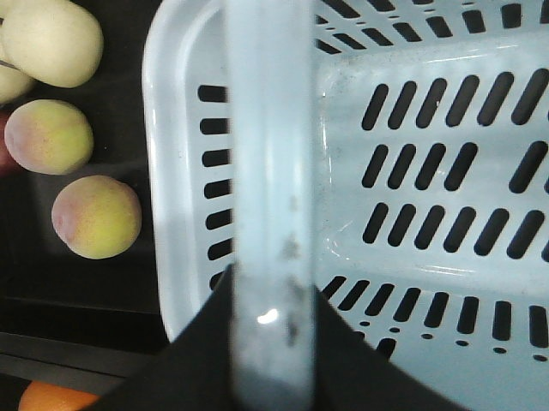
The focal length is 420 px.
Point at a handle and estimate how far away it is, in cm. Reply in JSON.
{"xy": [266, 128], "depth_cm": 7.1}
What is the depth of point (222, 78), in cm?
22.0
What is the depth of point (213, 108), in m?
0.218
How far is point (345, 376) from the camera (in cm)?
6.7
